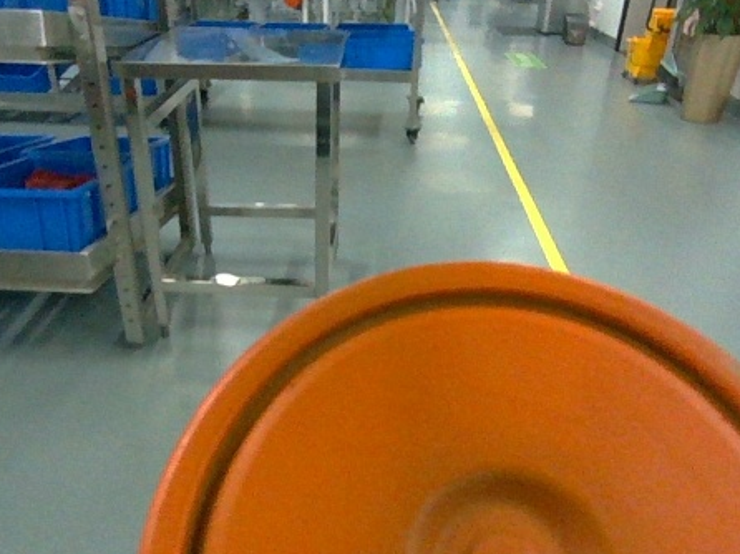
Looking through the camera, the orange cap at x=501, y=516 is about 0.10m away.
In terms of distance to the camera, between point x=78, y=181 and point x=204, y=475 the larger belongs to point x=78, y=181.
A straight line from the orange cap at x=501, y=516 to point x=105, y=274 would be 1.77m long.
